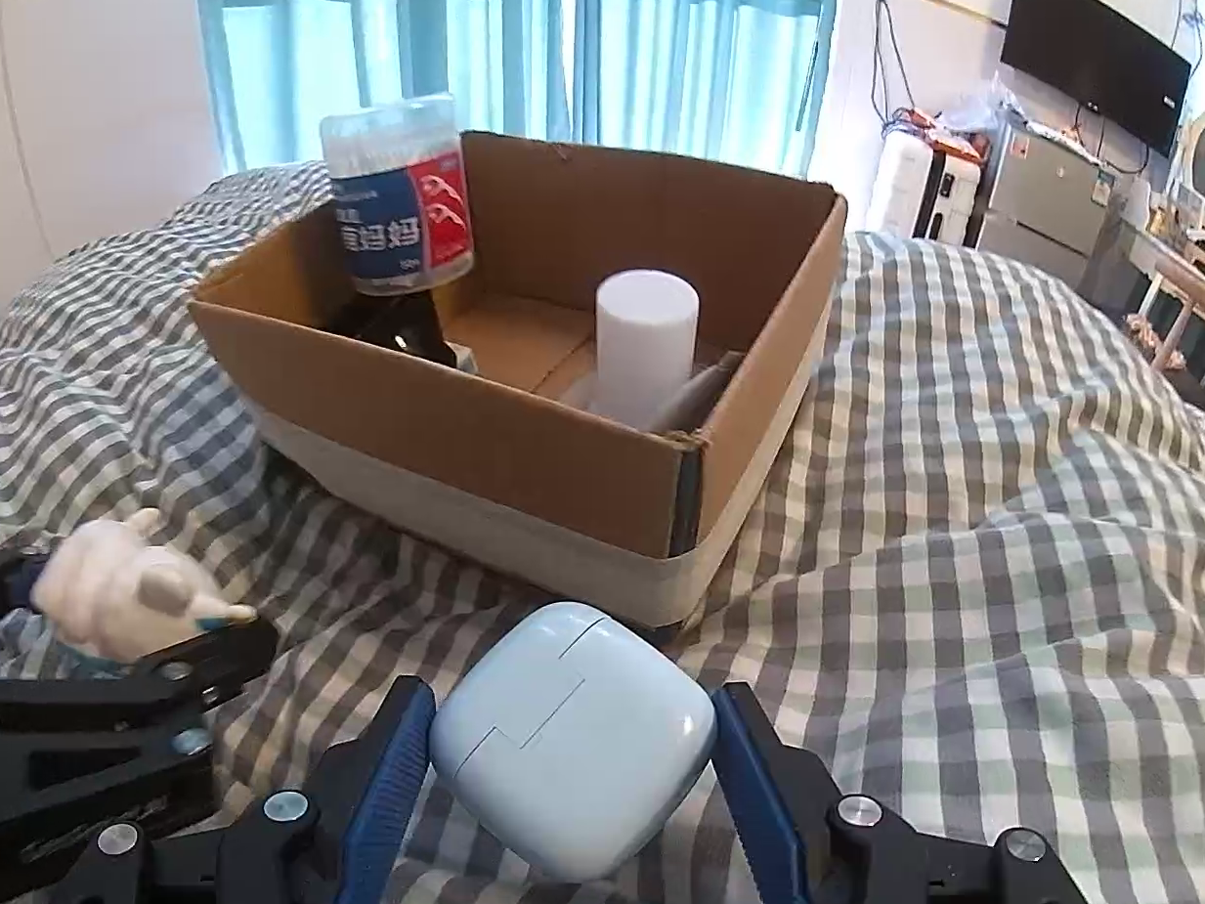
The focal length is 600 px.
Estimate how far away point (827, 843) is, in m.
0.070
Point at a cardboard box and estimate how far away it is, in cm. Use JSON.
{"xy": [609, 516], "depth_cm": 15.6}
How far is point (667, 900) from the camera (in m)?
0.117
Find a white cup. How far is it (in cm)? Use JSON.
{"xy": [647, 313], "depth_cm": 17.2}
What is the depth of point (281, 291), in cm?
23.7
